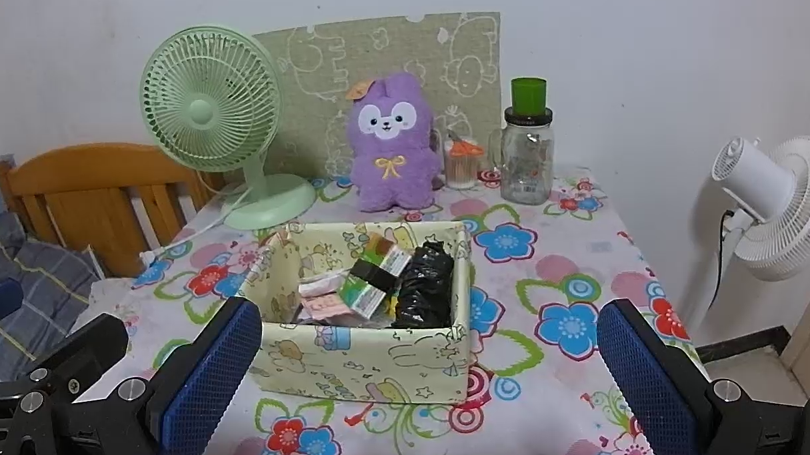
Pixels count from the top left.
If a line-scan sensor read this frame column by column starting from the right edge, which would it capture first, the purple plush or the white fan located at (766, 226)?
the white fan
Would a line sliding down from the top of the photo reach the purple plush before the white fan?
yes
Which direction of camera yaw, left or right, would take the white fan farther from the middle of the image?
left
If you spun the picture half a turn, which of the white fan or the purple plush would sit lower in the frame?
the purple plush
